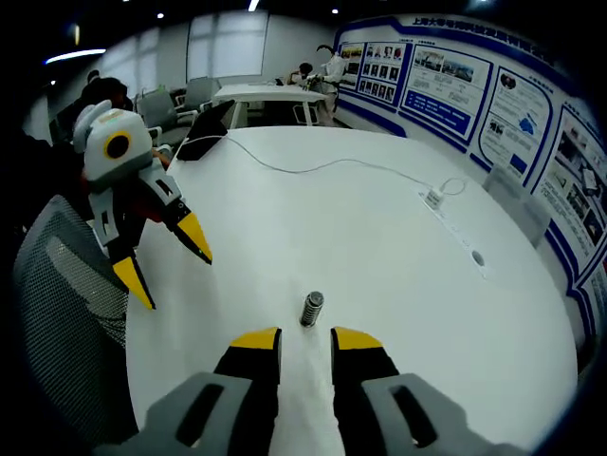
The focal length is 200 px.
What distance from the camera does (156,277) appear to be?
0.656 feet

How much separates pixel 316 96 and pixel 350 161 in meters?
1.746

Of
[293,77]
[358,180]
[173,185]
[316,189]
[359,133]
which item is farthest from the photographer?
[293,77]

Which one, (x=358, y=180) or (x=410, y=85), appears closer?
(x=358, y=180)

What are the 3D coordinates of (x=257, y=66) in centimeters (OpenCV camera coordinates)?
(-102.1, -347.2, 292.8)

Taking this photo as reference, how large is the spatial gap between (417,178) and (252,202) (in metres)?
0.464

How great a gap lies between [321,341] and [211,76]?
4.638m

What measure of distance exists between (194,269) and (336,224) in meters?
0.215

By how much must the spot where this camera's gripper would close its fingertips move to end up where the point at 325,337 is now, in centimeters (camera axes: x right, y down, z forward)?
(1.5, 4.4, 6.3)

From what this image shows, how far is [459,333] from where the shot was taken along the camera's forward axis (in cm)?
19.3

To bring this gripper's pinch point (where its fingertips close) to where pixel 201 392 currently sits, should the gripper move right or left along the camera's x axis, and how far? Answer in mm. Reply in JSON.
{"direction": "left", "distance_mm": 39}

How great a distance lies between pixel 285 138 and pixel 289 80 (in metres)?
3.170

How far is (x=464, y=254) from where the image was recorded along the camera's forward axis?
0.307 metres

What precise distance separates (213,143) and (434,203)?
1.975 ft

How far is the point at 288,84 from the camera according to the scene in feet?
8.834

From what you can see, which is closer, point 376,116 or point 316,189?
point 316,189

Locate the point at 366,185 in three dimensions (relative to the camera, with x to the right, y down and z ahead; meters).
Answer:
(0.129, -0.108, 0.415)

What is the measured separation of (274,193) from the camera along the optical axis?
13.77 inches

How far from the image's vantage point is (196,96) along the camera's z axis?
1.873 meters

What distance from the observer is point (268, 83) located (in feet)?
8.525

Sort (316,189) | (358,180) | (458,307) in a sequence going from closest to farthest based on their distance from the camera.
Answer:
(458,307) → (316,189) → (358,180)

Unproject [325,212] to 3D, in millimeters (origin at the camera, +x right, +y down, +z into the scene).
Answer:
(31, -38, 330)

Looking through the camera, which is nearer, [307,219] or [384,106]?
[307,219]

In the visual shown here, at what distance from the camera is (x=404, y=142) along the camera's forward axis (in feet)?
2.597

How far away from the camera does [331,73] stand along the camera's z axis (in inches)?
70.59

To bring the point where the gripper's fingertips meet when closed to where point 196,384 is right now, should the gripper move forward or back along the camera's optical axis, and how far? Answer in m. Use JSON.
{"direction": "back", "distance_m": 0.079}

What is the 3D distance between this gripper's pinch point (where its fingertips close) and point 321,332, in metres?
0.078
